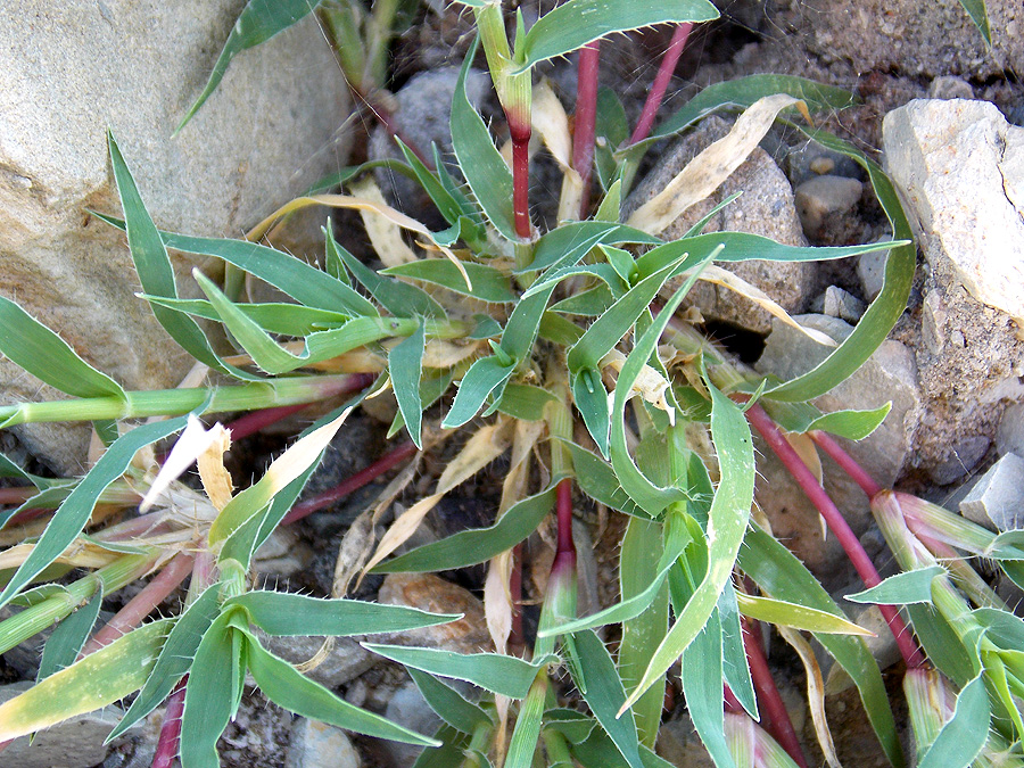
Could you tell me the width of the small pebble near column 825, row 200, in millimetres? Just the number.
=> 10
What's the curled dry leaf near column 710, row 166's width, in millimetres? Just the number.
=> 8
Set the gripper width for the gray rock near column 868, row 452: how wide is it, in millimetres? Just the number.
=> 32
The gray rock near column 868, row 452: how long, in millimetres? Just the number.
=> 54
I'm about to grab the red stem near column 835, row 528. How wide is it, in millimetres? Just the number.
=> 3
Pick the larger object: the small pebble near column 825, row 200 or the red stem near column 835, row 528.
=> red stem
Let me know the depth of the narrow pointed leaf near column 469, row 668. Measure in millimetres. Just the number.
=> 207
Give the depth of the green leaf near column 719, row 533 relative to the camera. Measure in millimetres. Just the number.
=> 198
